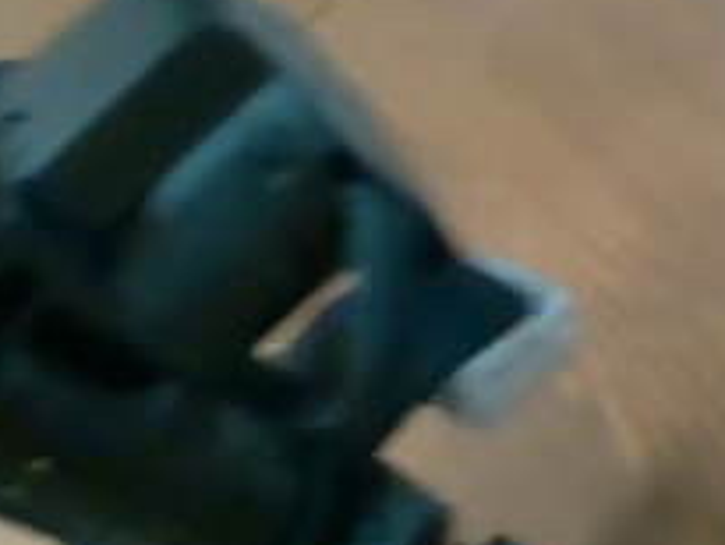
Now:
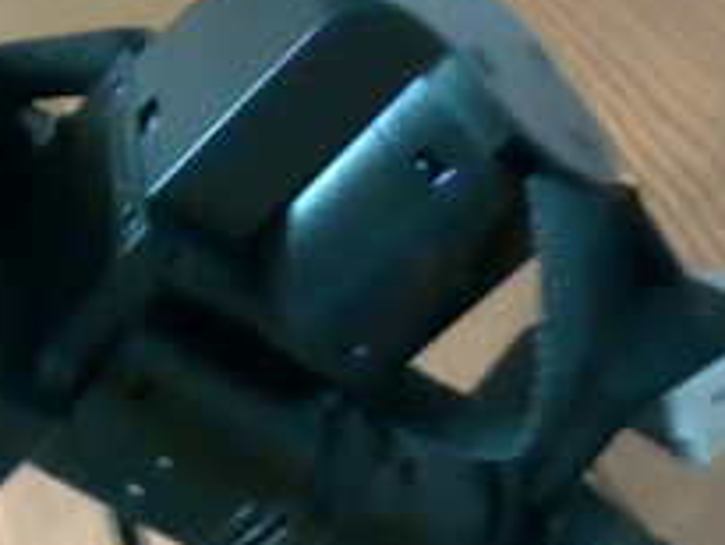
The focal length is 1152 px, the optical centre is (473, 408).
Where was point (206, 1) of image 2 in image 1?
moved
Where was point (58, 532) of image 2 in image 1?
out of view
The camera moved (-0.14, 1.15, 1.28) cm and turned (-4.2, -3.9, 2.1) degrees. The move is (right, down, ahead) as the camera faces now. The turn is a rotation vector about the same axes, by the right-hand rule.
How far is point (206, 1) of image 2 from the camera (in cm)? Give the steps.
Match in image 1: it moved, so can't triangulate
Estimated depth: about 18.5 cm
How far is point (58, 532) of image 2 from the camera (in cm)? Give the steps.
Match in image 1: out of view, so can't triangulate
Estimated depth: about 66.4 cm
